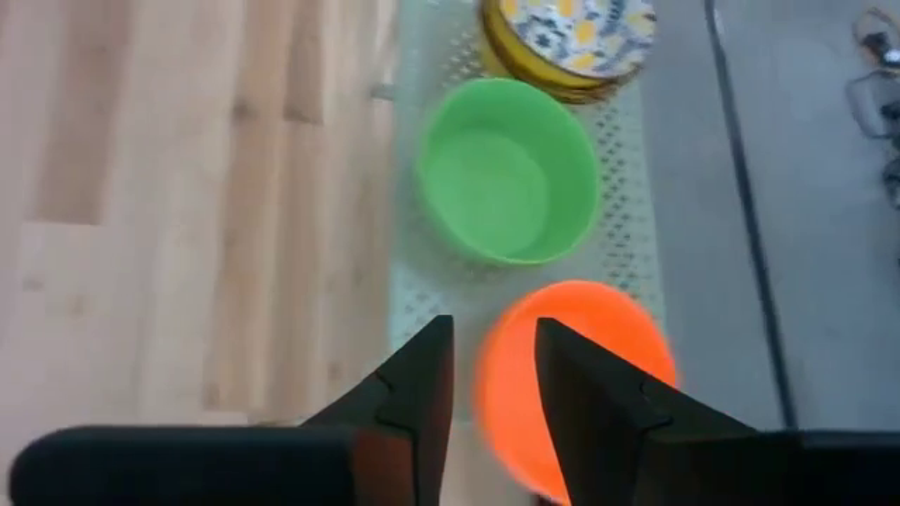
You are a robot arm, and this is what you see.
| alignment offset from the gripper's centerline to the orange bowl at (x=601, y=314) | 82 millimetres right, then 76 millimetres down |
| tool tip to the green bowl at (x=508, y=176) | 226 millimetres |
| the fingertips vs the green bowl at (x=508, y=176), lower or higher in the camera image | lower |
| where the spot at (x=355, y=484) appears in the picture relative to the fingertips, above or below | below |
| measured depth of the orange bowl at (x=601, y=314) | 280 millimetres |
